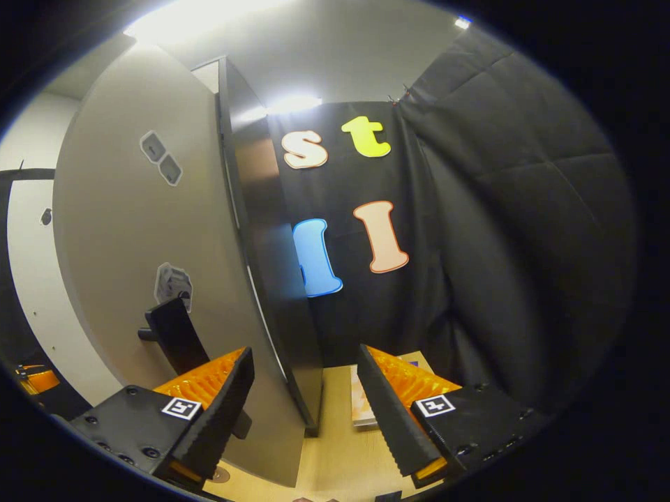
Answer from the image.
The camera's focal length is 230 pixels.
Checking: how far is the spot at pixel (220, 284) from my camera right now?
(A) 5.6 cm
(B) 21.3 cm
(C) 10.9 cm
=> B
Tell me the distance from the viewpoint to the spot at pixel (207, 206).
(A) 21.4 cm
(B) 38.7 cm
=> A
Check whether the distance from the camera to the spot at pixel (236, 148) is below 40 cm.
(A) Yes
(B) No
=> A
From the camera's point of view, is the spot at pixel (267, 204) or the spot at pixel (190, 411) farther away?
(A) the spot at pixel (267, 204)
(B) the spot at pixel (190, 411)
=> A
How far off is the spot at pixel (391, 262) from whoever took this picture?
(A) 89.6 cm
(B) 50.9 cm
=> A
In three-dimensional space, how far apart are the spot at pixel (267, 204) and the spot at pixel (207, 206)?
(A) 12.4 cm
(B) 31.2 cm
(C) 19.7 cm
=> C
